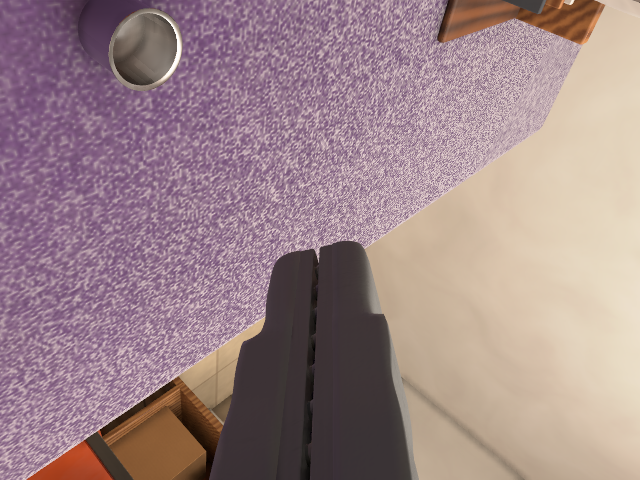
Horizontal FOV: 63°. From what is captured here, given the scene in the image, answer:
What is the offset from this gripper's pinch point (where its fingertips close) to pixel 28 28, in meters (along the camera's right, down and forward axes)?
(-0.159, -0.116, 0.132)

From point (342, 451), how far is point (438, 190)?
0.88 m

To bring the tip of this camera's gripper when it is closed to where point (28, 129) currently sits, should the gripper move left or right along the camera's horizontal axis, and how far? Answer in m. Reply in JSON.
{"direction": "left", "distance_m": 0.176}

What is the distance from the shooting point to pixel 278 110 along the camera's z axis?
18.53 inches

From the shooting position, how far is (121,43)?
32.1cm

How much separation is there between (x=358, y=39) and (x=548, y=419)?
7.314 ft

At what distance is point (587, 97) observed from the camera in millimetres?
1606

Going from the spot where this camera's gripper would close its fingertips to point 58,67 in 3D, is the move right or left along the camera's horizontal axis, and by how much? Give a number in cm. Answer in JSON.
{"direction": "left", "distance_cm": 15.5}

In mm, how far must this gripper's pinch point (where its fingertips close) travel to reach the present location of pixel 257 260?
451

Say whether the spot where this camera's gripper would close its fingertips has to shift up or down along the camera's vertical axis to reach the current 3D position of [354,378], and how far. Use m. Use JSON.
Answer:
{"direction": "down", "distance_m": 0.019}

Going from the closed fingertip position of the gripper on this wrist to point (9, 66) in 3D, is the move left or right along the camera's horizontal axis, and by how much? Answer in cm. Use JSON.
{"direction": "left", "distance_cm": 17.1}

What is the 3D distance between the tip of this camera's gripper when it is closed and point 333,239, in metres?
0.56

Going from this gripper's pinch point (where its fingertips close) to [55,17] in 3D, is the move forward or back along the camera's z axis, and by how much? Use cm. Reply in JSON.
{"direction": "forward", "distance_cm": 13.9}

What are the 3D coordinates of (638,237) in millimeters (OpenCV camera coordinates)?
(1032, -8, 1677)

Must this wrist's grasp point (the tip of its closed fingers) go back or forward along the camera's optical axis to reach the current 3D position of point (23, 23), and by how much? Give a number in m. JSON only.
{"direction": "forward", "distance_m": 0.129}

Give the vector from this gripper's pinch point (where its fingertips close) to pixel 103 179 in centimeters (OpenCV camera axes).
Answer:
(-15.7, -4.6, 22.4)

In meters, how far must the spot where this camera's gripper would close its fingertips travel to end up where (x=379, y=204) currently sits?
0.62

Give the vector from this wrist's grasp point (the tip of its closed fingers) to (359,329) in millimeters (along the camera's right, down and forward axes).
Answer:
(5, 13, -55)

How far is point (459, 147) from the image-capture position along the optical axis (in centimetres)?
87.6

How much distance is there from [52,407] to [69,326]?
0.318ft
